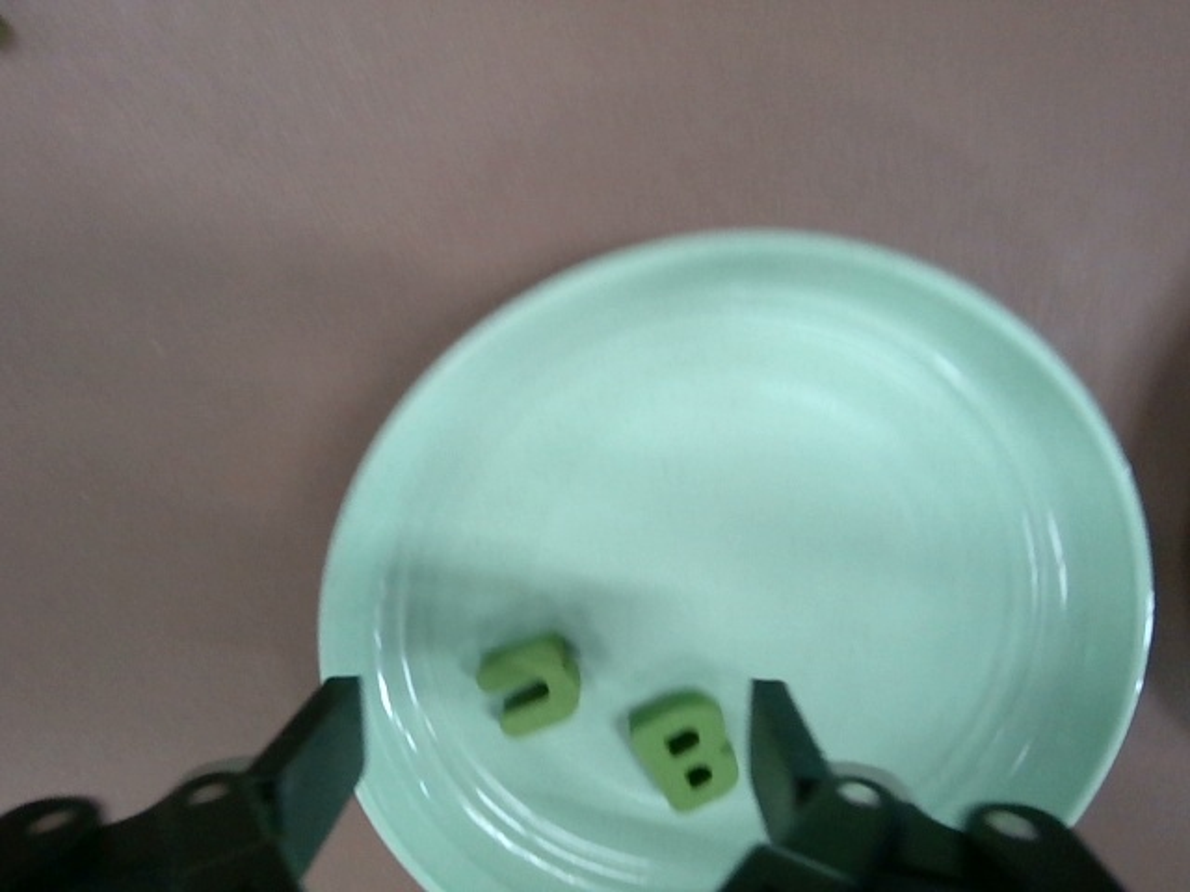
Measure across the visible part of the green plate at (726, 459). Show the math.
Actual size: about 18.7 cm
Edge pixels: (320, 636), (1128, 479)
Size in the image = sqrt((1128 - 320)^2 + (636 - 479)^2) = 823 px
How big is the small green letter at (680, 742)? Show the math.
Actual size: about 3.1 cm
Edge pixels: (666, 698), (702, 806)
Size in the image = sqrt((702 - 666)^2 + (806 - 698)^2) = 114 px
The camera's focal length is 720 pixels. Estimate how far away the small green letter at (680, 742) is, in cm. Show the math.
Distance from the camera = focal length * actual size / size in the image = 720 * 3.1 / 114 = 19.6 cm
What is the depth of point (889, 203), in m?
0.17
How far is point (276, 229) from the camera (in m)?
0.17
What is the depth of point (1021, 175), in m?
0.17
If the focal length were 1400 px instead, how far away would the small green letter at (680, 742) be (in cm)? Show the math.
Distance from the camera = focal length * actual size / size in the image = 1400 * 3.1 / 114 = 38.1 cm
